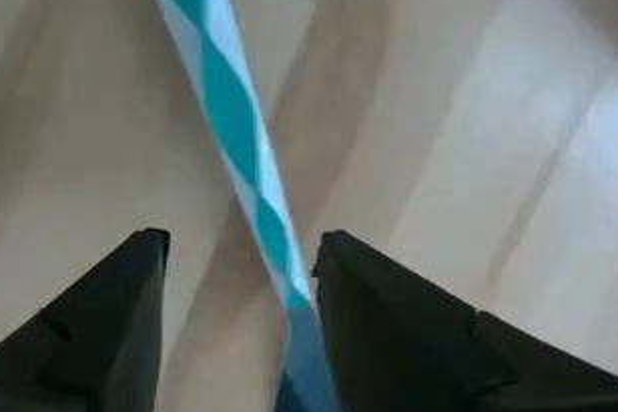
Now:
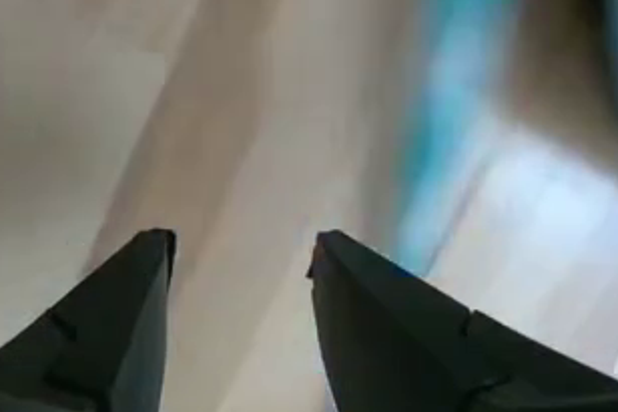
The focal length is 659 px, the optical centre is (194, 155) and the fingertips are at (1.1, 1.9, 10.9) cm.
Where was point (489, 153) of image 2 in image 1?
[597, 75]
